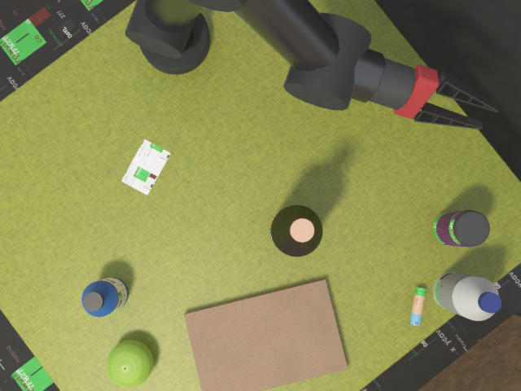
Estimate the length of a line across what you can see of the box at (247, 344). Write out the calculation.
Actual size: about 25.1 cm
Edges: (194, 358), (336, 323)
Apparent size = sqrt((336 - 194)^2 + (358 - 323)^2) = 146 px
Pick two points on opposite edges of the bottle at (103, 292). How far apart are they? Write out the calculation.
Actual size: about 5.7 cm
Edges: (99, 280), (110, 313)
Apparent size = sqrt((110 - 99)^2 + (313 - 280)^2) = 35 px
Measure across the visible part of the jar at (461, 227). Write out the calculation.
Actual size: about 5.7 cm
Edges: (461, 210), (461, 246)
Apparent size = 246 - 210 = 36 px
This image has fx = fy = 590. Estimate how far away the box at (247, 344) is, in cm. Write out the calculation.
Distance = focal length * actual size / apparent size = 590 * 25.1 / 146 = 101.4 cm
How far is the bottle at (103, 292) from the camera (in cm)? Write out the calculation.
Distance = focal length * actual size / apparent size = 590 * 5.7 / 35 = 96.1 cm
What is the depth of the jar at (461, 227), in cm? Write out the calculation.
Distance = focal length * actual size / apparent size = 590 * 5.7 / 36 = 93.4 cm
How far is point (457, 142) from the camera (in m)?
1.058
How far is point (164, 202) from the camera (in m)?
1.052
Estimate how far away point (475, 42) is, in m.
1.236
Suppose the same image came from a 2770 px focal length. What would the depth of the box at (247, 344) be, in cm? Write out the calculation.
Distance = focal length * actual size / apparent size = 2770 * 25.1 / 146 = 476.2 cm
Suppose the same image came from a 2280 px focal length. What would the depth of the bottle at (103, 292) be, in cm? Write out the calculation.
Distance = focal length * actual size / apparent size = 2280 * 5.7 / 35 = 371.3 cm
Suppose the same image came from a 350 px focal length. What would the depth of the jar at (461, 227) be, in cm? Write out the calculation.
Distance = focal length * actual size / apparent size = 350 * 5.7 / 36 = 55.4 cm
